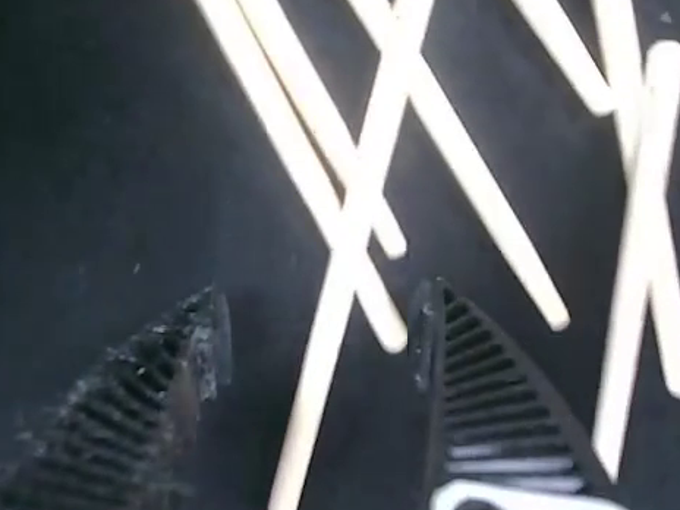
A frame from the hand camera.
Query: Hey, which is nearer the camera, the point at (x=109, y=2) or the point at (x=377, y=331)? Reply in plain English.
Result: I'd say the point at (x=109, y=2).
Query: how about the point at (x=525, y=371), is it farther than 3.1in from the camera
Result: Yes
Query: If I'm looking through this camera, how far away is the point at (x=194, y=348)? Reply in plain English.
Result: 4.4in from the camera.
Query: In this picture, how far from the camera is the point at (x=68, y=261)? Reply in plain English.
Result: Close to 4.9in.
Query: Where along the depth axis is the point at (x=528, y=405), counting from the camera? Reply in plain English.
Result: 3.7in, roughly.
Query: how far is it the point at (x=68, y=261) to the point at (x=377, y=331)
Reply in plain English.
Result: It's about 2.5in.
